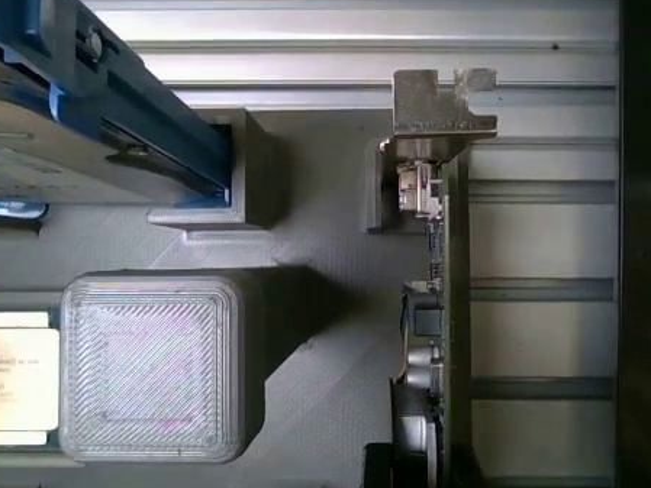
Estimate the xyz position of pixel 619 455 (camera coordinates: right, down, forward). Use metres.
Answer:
(0.108, 0.078, 0.200)

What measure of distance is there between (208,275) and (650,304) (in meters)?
0.177

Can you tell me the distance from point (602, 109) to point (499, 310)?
0.092 meters

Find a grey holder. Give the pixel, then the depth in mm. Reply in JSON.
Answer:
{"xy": [316, 323], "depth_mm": 225}

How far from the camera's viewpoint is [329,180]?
0.227 meters

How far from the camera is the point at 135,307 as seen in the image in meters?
0.086

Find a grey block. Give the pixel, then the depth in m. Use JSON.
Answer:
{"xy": [160, 368], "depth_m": 0.085}

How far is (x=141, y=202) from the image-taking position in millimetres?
220

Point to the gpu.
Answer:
(442, 251)

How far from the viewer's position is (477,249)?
226 mm

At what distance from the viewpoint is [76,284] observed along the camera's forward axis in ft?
0.290

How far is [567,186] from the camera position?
0.732 ft

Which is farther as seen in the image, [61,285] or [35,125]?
[61,285]

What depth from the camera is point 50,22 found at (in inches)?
3.45

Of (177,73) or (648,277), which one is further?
(177,73)

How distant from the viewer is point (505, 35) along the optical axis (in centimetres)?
22.8

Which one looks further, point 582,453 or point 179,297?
point 582,453

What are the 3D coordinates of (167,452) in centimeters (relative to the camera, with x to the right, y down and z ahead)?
(-2.3, 3.0, 8.5)

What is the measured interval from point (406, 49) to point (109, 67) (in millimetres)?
149
